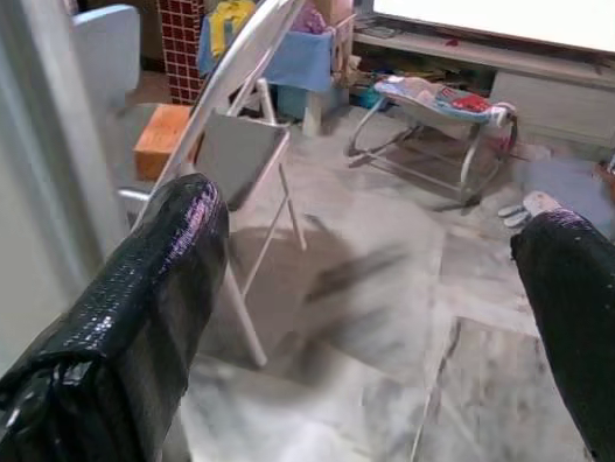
Operator: The spot at [168, 126] or the spot at [264, 105], farther from camera?
Robot: spot at [264, 105]
Operator: Say the depth of the spot at [250, 366]. (in metres) A rough figure will do.
Robot: 1.04
Operator: camera to the spot at [433, 316] distance pls
(in metres) A rough figure will do.
Robot: 1.18
Operator: Can you tell me which is farther away, the spot at [354, 309] or the spot at [300, 394]?
Robot: spot at [354, 309]
Operator: Tell me the distance from the viewpoint to the spot at [208, 58]. (in metres) A rough figure will do.
Robot: 1.77
Operator: Straight-line distance, the spot at [208, 58] to the spot at [300, 394]? (in metres) A rough figure will do.
Robot: 1.30
Operator: Distance of the spot at [168, 126] relative to the spot at [354, 309]? (in metres) A rough figure will do.
Robot: 0.61
